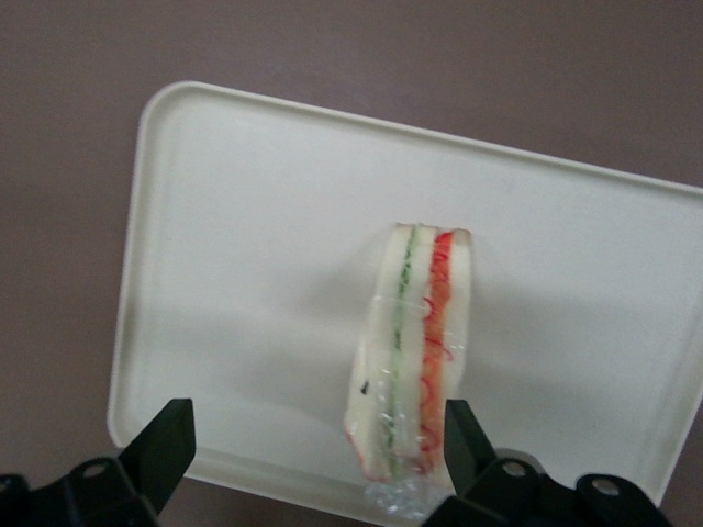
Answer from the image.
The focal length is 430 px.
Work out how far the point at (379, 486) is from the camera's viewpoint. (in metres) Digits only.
0.229
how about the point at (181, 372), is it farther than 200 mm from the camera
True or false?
true
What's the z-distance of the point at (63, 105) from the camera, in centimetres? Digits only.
27.6
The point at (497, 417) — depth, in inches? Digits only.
11.2
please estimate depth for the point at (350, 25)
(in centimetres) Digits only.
25.4
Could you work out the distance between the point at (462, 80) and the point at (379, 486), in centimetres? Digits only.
23.7
